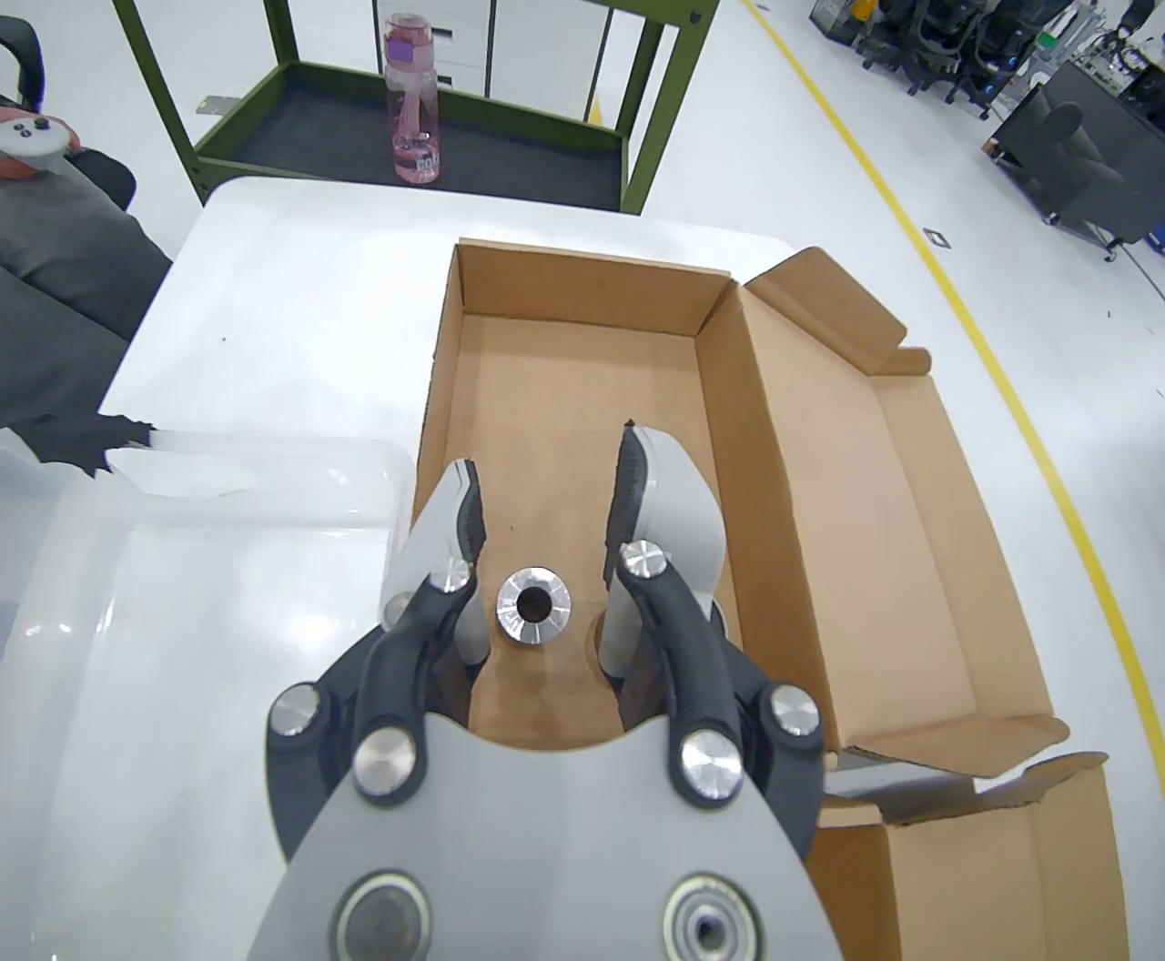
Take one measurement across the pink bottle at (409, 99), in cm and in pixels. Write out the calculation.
True size: about 7.4 cm
Endpoints: (388, 100), (437, 98)
Size in pixels = sqrt((437 - 388)^2 + (100 - 98)^2) = 49 px
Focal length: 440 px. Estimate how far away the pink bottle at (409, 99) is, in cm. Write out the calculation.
Depth = focal length * true size / size in pixels = 440 * 7.4 / 49 = 66.4 cm
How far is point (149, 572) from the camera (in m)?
0.25
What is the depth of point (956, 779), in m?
0.26
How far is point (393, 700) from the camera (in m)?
0.07
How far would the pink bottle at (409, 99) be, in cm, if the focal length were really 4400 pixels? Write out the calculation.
Depth = focal length * true size / size in pixels = 4400 * 7.4 / 49 = 664.5 cm
